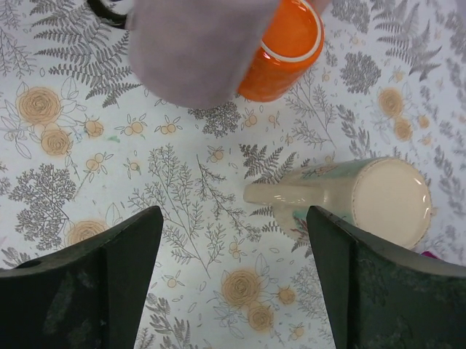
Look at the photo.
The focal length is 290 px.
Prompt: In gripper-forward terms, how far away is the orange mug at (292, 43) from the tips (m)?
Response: Roughly 0.187 meters ahead of the tips.

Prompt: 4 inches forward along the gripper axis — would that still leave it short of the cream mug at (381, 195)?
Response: No.

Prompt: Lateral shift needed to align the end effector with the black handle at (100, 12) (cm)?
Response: Roughly 9.2 centimeters left for the black handle at (100, 12).

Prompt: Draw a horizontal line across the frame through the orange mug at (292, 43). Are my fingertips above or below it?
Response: In the frame, the fingertips are below the orange mug at (292, 43).

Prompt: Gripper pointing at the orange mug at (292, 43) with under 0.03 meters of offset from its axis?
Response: No.

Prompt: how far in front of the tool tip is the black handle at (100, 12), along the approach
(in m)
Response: It's 0.135 meters.

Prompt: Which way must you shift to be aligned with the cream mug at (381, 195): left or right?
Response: I'd say right.

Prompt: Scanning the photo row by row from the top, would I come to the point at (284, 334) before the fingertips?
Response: No.

